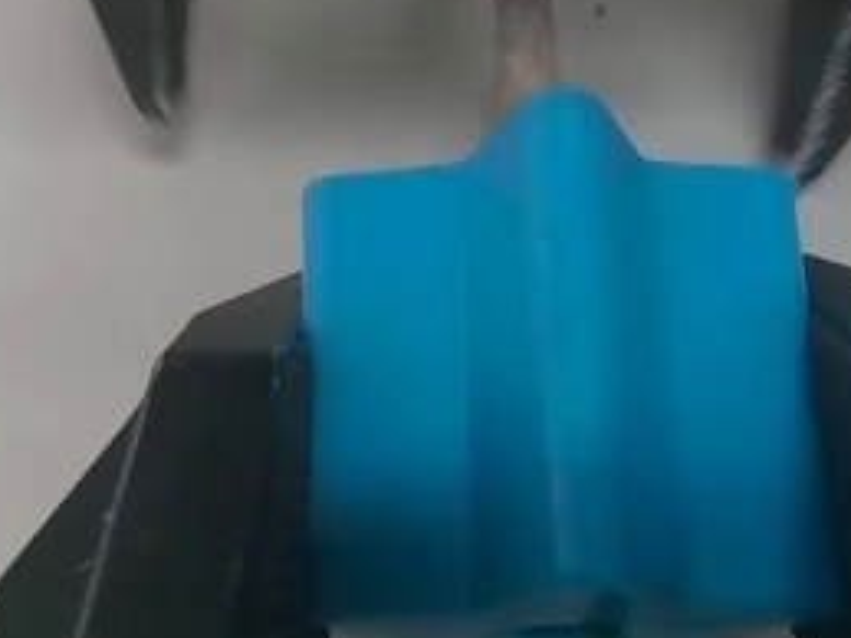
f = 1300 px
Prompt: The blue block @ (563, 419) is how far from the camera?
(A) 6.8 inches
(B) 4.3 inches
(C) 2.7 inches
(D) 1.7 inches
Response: (C)

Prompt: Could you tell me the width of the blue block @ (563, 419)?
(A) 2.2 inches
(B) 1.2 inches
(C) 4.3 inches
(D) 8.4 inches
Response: (B)

